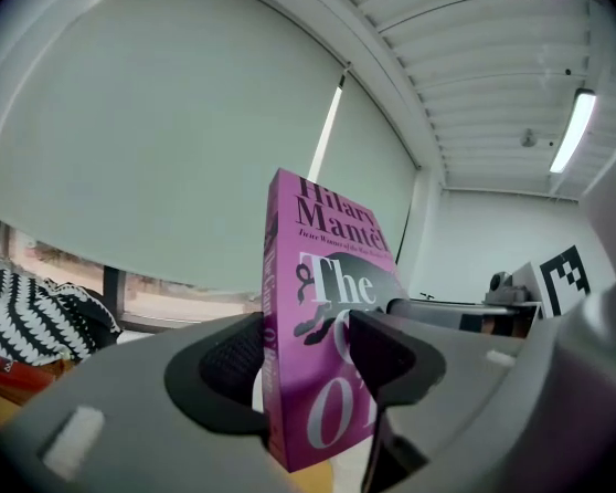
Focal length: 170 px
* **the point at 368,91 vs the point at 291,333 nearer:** the point at 291,333
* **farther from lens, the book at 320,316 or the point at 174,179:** the point at 174,179
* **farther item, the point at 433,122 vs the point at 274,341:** the point at 433,122
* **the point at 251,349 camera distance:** 82 millimeters
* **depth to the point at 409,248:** 2061 millimeters
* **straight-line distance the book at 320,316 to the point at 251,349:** 46 millimeters
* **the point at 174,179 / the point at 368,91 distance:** 1712 millimeters
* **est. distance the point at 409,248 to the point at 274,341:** 2408 millimeters
